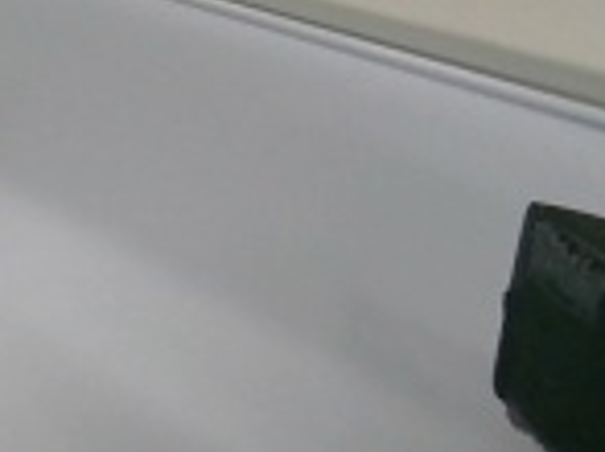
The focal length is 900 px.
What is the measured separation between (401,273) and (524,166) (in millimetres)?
42

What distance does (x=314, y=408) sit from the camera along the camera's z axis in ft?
0.59

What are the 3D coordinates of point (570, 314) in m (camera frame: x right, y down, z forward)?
(0.024, 0.008, 0.093)

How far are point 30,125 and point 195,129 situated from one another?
0.05 m

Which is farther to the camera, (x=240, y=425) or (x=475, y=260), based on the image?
(x=475, y=260)

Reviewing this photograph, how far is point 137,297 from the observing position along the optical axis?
20.0cm

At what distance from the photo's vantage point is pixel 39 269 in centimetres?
20.7

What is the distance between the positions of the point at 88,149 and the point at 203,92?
3.6cm

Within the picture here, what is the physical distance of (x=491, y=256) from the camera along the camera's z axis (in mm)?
203

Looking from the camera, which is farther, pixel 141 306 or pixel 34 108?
pixel 34 108

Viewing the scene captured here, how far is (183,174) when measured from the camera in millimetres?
225

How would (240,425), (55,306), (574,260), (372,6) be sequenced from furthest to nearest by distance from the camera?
(372,6) > (55,306) > (240,425) > (574,260)

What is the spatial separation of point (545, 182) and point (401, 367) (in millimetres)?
58

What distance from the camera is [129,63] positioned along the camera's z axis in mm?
255

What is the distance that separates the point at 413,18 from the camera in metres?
0.23

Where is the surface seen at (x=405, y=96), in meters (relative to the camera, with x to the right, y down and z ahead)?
(0.025, -0.033, 0.237)

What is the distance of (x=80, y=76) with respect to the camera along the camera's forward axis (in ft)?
0.83

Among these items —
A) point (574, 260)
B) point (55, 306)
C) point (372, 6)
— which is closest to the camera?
point (574, 260)

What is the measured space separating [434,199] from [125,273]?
0.236ft

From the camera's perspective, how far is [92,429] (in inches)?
7.03

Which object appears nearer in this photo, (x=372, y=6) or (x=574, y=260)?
(x=574, y=260)

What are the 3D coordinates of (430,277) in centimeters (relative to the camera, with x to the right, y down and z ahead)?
(2.6, 1.1, 20.0)

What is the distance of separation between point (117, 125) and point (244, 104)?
0.04m
